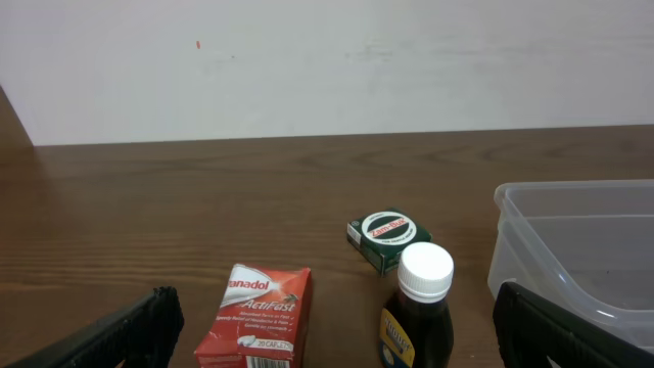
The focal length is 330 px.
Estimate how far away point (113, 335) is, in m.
0.068
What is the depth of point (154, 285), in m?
0.326
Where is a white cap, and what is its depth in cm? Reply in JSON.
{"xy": [425, 271], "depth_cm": 18.1}
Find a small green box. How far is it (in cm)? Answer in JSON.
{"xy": [384, 230], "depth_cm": 34.5}
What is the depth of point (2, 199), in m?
0.483
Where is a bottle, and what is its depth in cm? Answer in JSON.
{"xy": [416, 333], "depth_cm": 19.8}
